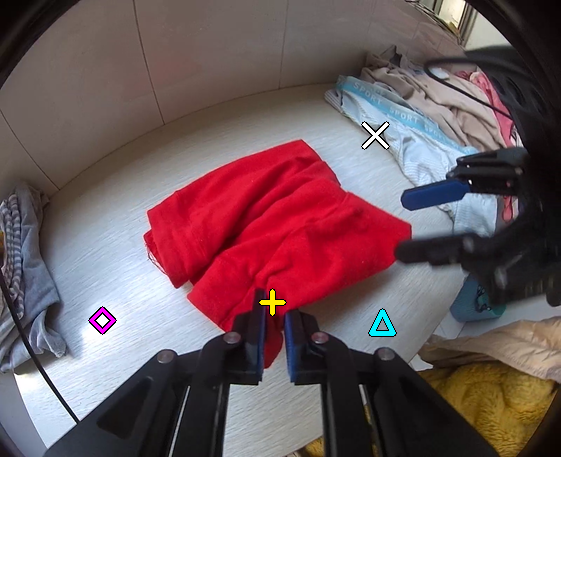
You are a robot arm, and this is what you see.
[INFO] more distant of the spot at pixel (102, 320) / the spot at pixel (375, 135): The spot at pixel (375, 135).
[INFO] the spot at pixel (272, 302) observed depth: 0.119 m.
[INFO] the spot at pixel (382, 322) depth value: 0.166 m.
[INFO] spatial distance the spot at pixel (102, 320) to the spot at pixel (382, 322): 0.256 m.
